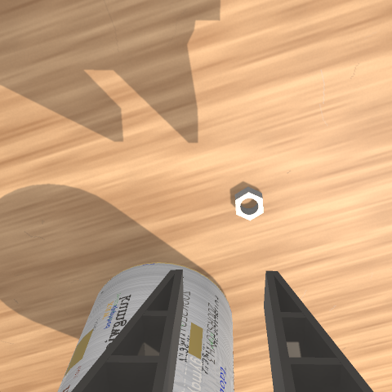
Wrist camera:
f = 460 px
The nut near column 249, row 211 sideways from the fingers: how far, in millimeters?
12 mm right
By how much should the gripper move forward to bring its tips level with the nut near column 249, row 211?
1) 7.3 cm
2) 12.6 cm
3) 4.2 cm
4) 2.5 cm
1
